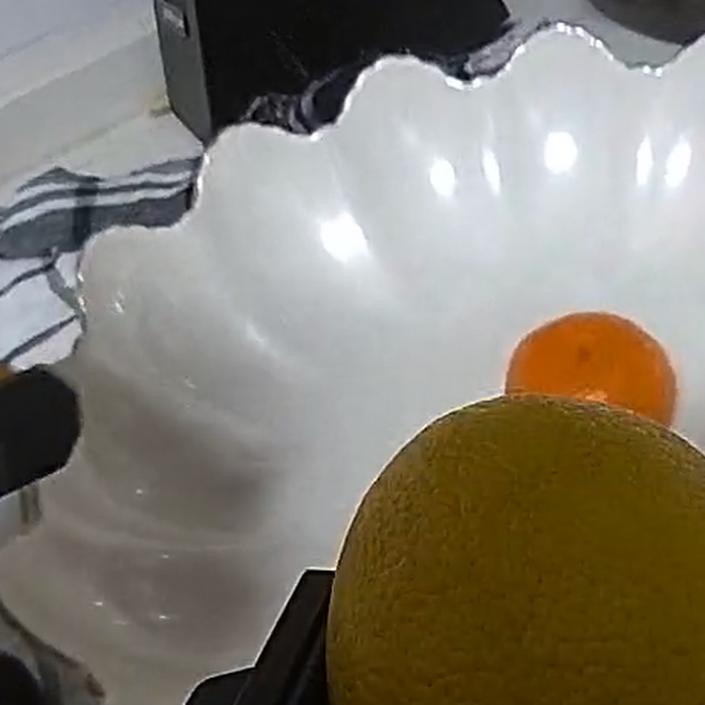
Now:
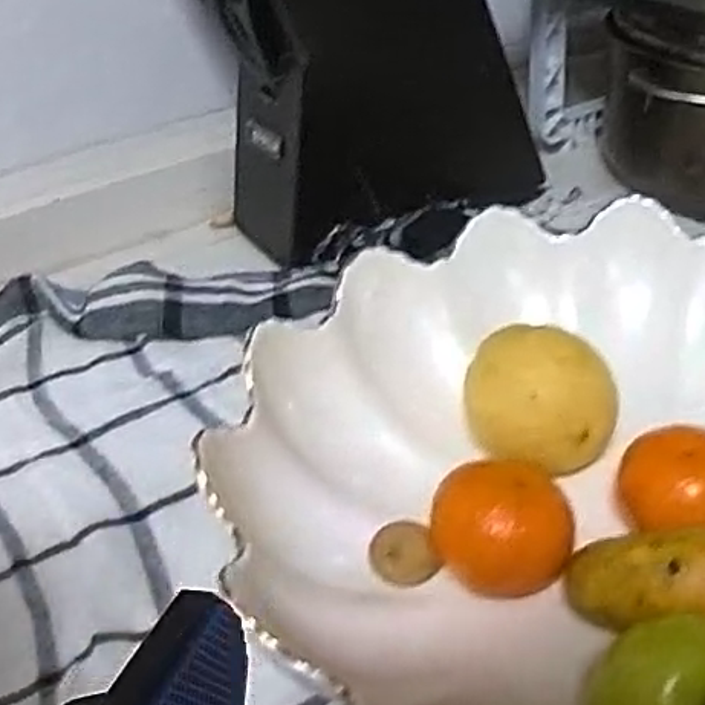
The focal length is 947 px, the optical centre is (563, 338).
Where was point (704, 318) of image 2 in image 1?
[651, 167]
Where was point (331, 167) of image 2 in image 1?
[237, 36]
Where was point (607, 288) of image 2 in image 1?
[530, 140]
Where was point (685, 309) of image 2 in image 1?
[628, 157]
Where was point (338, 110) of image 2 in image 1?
out of view
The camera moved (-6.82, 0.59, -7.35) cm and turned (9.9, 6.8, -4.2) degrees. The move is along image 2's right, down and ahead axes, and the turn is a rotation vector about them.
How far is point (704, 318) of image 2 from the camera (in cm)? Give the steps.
In image 1: (651, 167)
Lens distortion: small
Corrected for the turn = (651, 167) rotated by (-9.9, -6.8, 4.2) degrees = (544, 336)
Disparity in x = 544 − 704 = -160 px
Pixels from centre = 544 − 563 = -19 px
Depth = (focal length × move right − pixels from centre × move ahead) ÷ disparity = (947 × (-6.82) − (-19) × (-7.35)) ÷ (-160) = (-6458.54 − 139.65) ÷ (-160) = -6598.19 ÷ (-160) = 41.2 cm
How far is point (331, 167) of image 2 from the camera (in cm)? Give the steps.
In image 1: (237, 36)
Lens distortion: too large to triangulate
Estimated depth ≈ 47.6 cm
